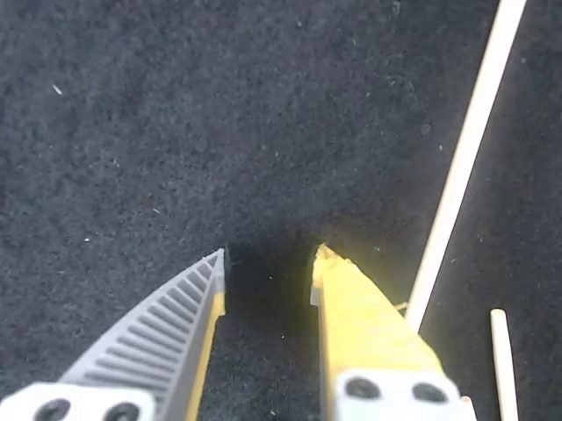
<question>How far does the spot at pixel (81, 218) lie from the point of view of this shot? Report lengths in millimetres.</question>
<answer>122mm</answer>
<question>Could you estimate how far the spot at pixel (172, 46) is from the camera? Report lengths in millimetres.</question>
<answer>109mm</answer>
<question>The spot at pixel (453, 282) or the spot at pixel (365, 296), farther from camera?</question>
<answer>The spot at pixel (453, 282)</answer>
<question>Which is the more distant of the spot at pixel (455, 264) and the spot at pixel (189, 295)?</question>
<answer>The spot at pixel (455, 264)</answer>
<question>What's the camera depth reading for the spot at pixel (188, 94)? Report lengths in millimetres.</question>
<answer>113mm</answer>
